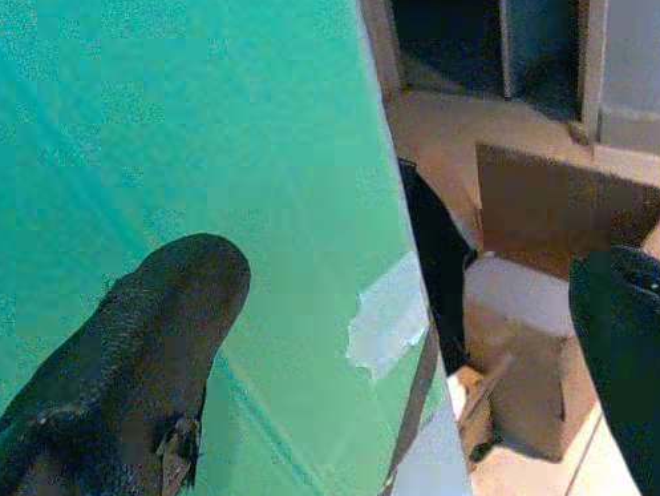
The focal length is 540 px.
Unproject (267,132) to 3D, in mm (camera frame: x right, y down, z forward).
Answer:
(-17, -31, 147)

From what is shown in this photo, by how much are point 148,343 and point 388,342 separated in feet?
0.540

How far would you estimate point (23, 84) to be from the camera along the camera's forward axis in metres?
0.104

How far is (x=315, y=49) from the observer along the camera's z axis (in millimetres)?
149

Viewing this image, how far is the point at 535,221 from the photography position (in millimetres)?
892

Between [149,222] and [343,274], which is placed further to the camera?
[343,274]

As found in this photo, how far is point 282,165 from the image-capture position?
15.3cm

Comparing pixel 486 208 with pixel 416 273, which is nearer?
pixel 416 273

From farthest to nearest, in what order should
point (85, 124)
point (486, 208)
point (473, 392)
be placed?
point (486, 208)
point (473, 392)
point (85, 124)

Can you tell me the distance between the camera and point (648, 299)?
2.93 inches

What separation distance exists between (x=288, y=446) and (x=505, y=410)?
0.651 m

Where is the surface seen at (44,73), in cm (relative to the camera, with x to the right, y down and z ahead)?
(-5.5, -3.4, 10.6)

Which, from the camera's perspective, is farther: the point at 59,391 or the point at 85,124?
the point at 85,124

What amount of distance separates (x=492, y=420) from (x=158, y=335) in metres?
0.811

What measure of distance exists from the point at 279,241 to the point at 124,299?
0.088m

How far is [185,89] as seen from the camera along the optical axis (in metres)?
0.126

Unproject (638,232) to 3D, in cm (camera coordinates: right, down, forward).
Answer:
(45.2, -2.3, 76.5)

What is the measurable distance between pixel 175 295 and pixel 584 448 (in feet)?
2.795

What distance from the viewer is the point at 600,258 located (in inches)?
3.60

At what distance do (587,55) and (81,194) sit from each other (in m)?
1.181

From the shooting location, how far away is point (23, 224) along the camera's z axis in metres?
0.110

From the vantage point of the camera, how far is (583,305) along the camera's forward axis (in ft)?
0.309

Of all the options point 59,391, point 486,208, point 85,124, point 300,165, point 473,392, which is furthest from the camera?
point 486,208
